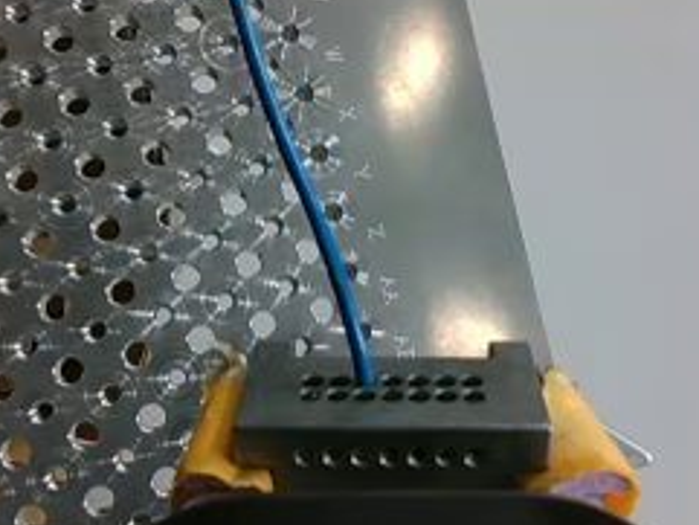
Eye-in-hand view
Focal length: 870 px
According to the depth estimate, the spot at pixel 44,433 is 0.26 m from the camera.
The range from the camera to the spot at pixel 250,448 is 0.11 m.
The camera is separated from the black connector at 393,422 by 0.11 m.
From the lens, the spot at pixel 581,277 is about 0.31 m away.
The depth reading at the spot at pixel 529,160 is 0.31 m.
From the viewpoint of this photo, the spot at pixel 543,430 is 0.11 m away.
